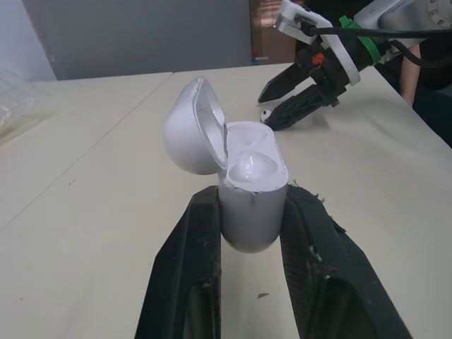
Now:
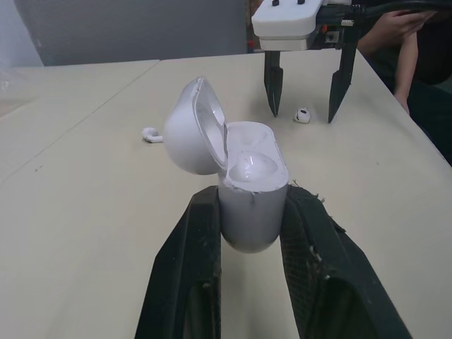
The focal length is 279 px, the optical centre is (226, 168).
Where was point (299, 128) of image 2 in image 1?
[318, 139]
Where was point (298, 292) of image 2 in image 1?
on the gripper
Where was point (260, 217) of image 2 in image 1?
on the gripper
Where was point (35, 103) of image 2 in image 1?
[56, 117]
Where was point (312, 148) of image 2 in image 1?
[333, 159]
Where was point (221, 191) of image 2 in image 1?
on the gripper
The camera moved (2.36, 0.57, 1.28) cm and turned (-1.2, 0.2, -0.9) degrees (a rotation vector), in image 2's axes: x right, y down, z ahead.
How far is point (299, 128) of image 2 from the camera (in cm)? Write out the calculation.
In image 1: (318, 139)
Lens distortion: small
Corrected for the turn = (318, 139) rotated by (1.2, -0.2, 0.9) degrees = (318, 135)
Parallax in x = 318 − 299 = 19 px
Pixels from centre = 318 − 226 = 92 px
Depth = (focal length × move right − pixels from centre × move ahead) / parallax = (279 × 2.36 − 92 × 1.28) / 19 = (658.44 − 117.76) / 19 = 540.68 / 19 = 28.5 cm
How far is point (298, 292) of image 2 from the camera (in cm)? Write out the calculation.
In image 1: it moves with the camera, so can't triangulate
Depth by eye ≈ 7.0 cm
